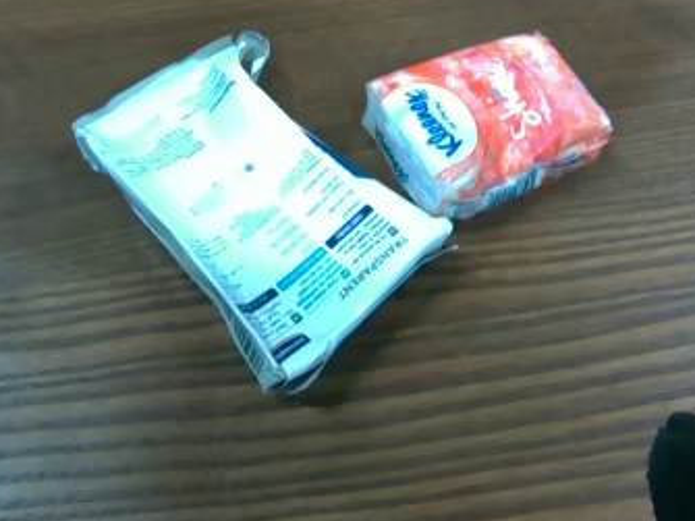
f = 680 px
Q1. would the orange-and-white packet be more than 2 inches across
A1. Yes

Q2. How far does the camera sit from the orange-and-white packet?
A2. 9.0 inches

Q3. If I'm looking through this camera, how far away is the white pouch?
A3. 8.3 inches

